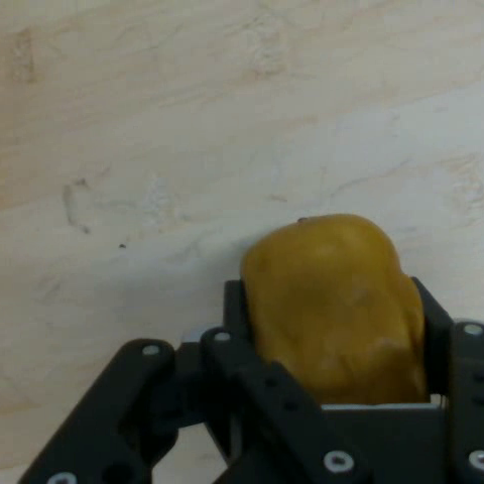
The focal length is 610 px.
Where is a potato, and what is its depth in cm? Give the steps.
Position in the image: (333, 314)
Edge pixels: (249, 316), (422, 305)
Span in pixels = sqrt((422 - 249)^2 + (316 - 305)^2) = 173 px
True span ≈ 4.5 cm
Distance from the camera = focal length * true span / span in pixels = 610 * 4.5 / 173 = 15.9 cm
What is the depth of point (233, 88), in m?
0.223
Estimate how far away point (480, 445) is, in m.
0.097
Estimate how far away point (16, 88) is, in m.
0.239
